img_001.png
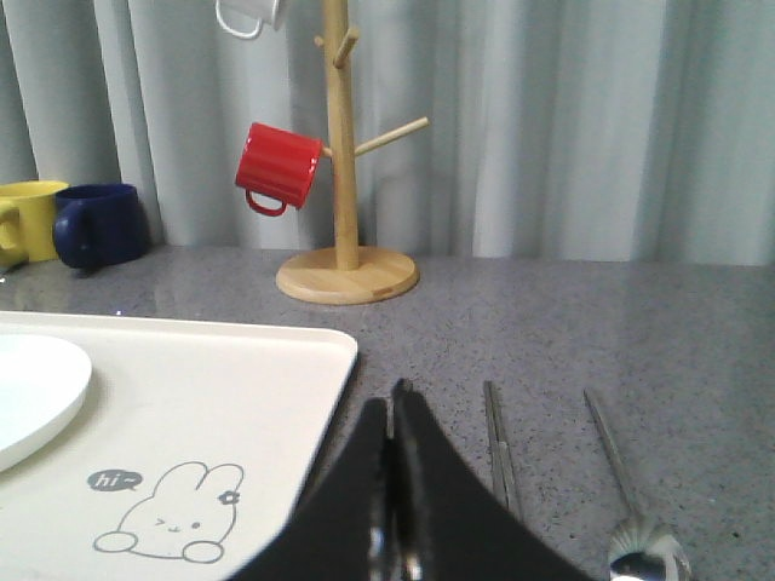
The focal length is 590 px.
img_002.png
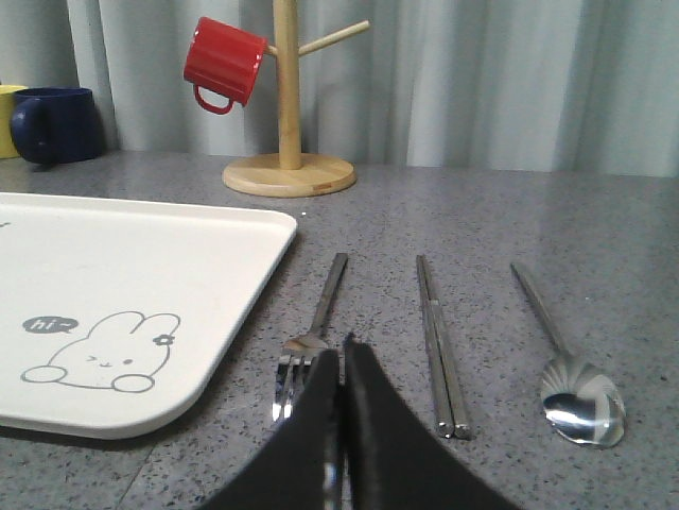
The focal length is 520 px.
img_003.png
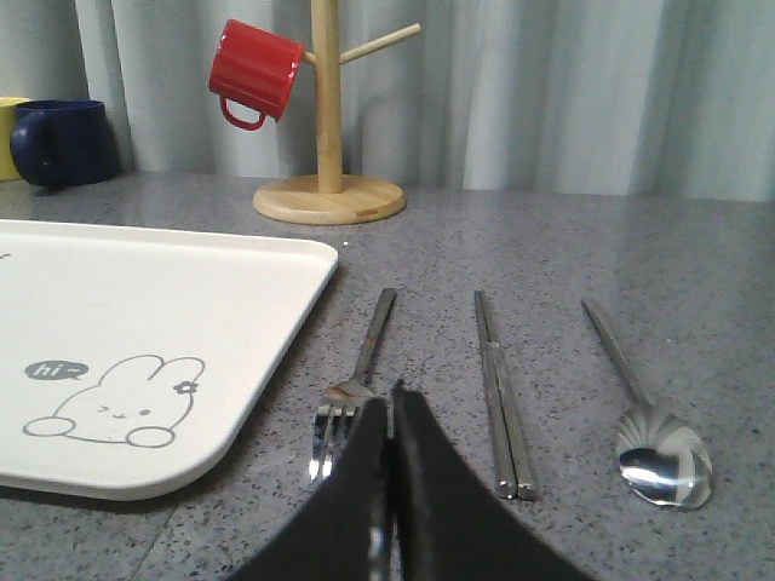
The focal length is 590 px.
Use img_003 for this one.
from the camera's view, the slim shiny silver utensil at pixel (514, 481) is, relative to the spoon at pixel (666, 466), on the left.
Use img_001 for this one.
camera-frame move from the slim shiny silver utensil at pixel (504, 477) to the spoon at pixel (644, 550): 5.6 cm right, 1.6 cm down and 5.6 cm back
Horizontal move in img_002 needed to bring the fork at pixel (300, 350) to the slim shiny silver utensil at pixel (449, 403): right.
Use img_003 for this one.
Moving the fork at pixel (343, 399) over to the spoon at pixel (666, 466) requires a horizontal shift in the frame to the right.
